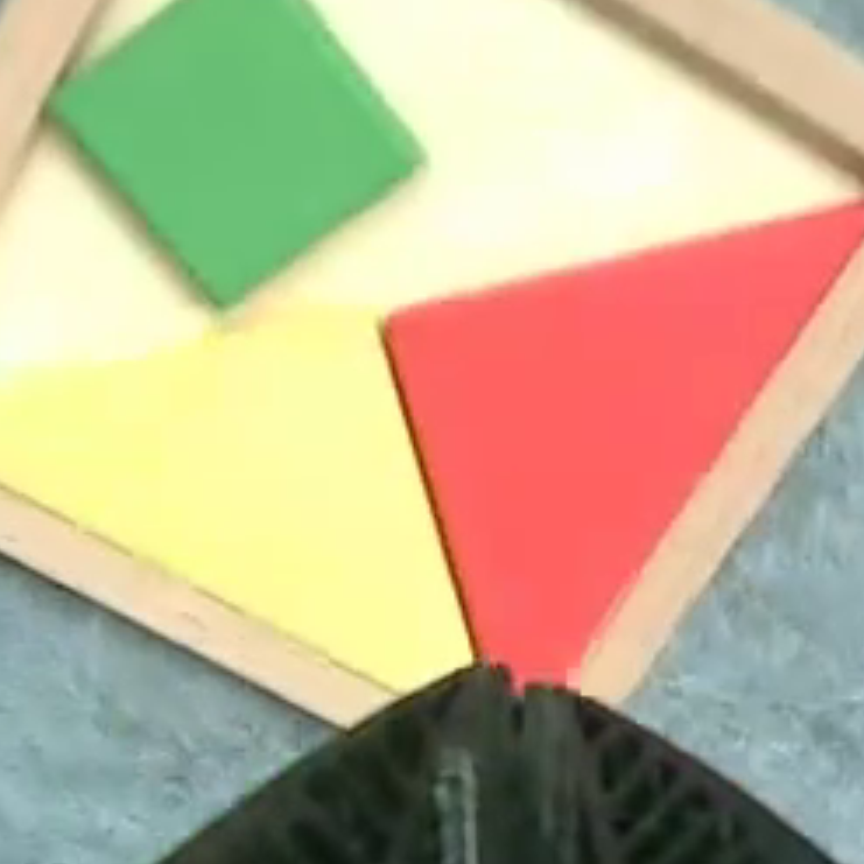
To reach the red triangle, which vertical direction in the picture must the green square travel?

Down.

Quick one: the green square narrower than 70 millimeters? (Y/N)

Y.

To put the green square where the red triangle is, should it go right or left in the photo?

Right.

